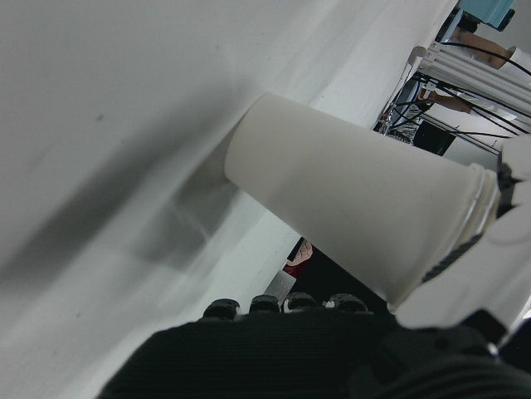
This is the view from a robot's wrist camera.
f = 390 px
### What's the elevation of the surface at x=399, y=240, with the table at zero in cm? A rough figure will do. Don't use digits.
nine centimetres

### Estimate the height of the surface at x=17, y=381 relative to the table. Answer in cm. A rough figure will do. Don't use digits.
zero centimetres

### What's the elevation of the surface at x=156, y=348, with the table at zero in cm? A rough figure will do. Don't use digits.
five centimetres

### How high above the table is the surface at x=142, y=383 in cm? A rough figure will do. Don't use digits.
five centimetres

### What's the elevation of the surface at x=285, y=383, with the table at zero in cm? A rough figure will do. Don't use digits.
eight centimetres

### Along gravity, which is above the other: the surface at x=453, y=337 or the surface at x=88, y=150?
the surface at x=453, y=337

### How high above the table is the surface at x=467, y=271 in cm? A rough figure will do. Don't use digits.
ten centimetres

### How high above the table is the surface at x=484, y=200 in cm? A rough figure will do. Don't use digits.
ten centimetres

